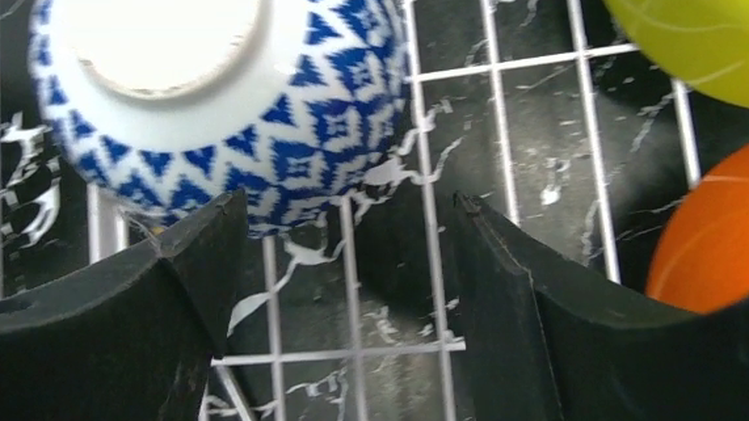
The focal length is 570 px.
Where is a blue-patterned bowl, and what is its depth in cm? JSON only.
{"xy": [217, 34], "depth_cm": 13.2}
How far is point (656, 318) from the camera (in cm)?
6.7
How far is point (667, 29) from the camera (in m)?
0.157
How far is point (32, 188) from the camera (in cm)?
25.5
